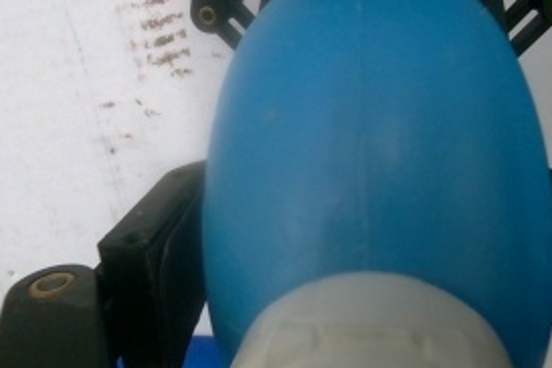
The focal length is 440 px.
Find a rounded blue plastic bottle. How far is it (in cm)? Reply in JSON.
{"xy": [377, 174], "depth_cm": 6.6}
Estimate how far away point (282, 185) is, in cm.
6.9
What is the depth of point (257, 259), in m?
0.068
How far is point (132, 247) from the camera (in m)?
0.069
